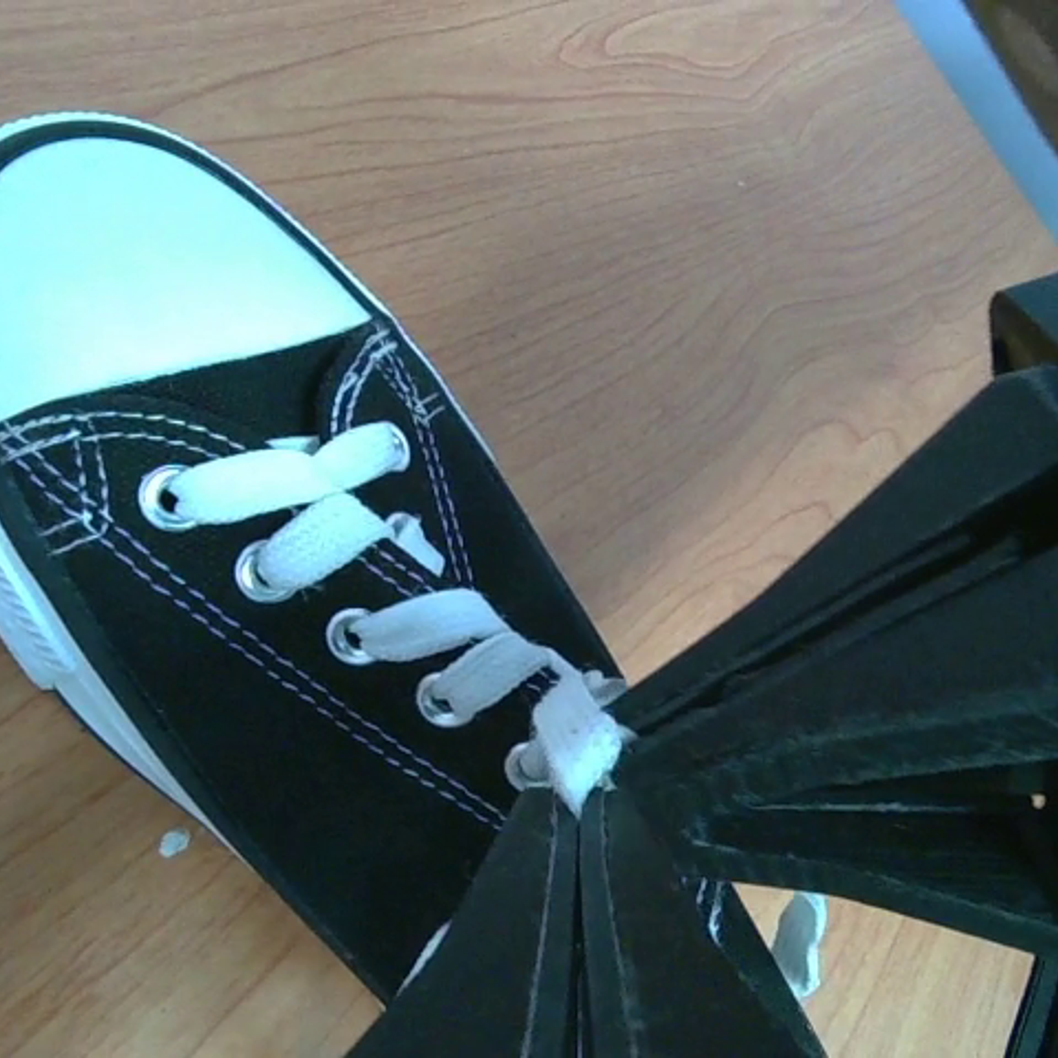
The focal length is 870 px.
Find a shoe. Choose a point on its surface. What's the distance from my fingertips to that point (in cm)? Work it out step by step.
Where the fingertips would meet: pixel (580, 843), depth ≈ 9.5 cm
Shoe: pixel (225, 516), depth ≈ 12.4 cm
Ahead = object depth − fingertip depth = 12.4 − 9.5 = 2.9 cm
Right of the fingertips ≈ -5.1 cm
Down from the fingertips ≈ -3.7 cm
Distance = √(ahead² + right² + down²) = √(2.9² + (-5.1)² + (-3.7)²) = 6.9 cm
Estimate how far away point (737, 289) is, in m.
0.298
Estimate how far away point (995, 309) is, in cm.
12.3
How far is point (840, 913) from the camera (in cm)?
22.1
